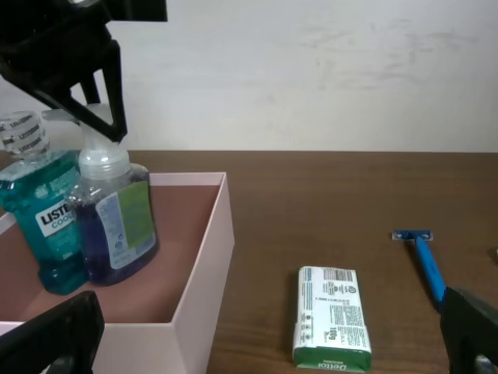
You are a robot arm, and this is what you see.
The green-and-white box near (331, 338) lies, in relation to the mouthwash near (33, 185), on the right side of it in the image.
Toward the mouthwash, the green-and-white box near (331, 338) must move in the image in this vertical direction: up.
